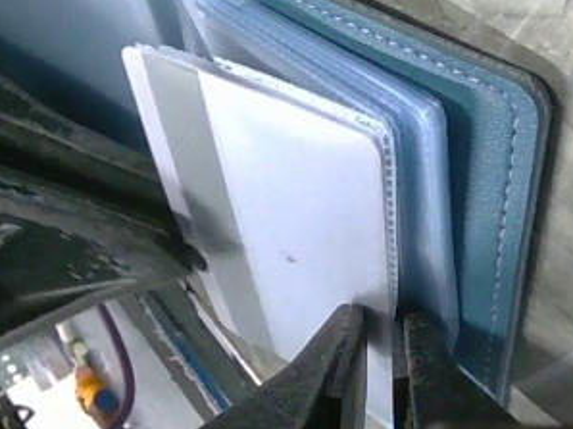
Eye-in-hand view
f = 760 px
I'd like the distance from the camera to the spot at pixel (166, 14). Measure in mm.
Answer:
~157 mm.
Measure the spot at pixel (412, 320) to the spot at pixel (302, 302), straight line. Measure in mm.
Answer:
~36 mm.
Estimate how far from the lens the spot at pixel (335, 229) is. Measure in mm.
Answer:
~133 mm.
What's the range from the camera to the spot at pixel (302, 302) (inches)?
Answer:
~6.2 in.
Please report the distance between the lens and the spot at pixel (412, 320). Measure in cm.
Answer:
~12.7 cm.
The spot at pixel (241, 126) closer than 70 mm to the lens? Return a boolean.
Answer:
False
